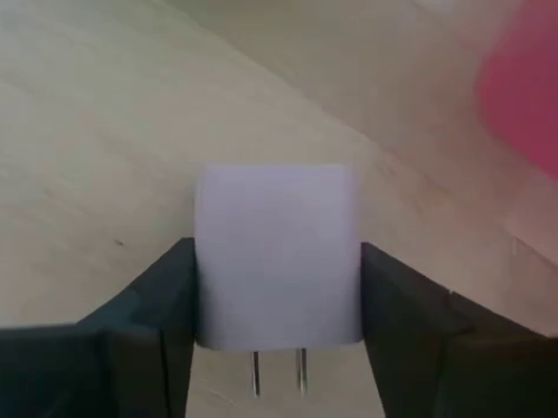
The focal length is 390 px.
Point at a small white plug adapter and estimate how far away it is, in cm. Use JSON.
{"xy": [276, 258], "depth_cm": 9.1}
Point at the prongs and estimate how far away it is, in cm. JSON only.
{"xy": [256, 373], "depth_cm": 11.0}
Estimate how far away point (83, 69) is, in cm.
11.5
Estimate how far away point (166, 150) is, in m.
0.115
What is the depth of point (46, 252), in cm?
11.0
